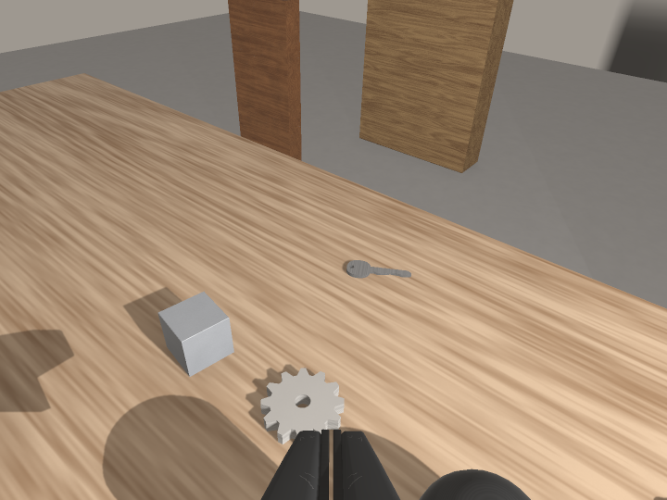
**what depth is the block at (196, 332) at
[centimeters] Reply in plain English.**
Looks like 28.6 centimetres.

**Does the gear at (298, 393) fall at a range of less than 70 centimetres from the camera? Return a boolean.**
true

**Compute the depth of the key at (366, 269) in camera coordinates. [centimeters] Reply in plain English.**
The depth is 38.4 centimetres.

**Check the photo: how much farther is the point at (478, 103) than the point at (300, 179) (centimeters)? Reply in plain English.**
Around 165.2 centimetres, I think.

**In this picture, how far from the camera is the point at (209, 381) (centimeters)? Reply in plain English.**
29.7 centimetres, roughly.

